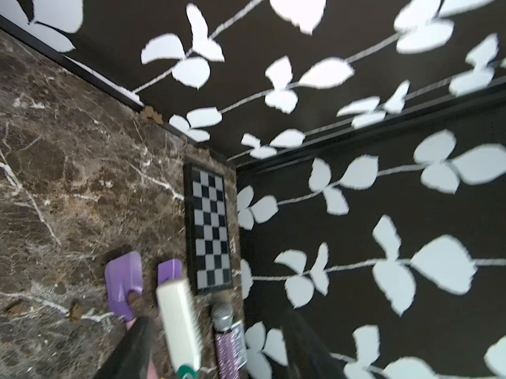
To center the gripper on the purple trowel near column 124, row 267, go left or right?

left

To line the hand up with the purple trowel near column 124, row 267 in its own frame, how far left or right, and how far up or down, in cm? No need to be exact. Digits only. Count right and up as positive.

(-15, -25)

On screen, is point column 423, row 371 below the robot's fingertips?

yes

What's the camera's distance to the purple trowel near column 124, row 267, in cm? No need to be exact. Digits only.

45

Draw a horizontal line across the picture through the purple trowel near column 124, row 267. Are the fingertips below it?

yes

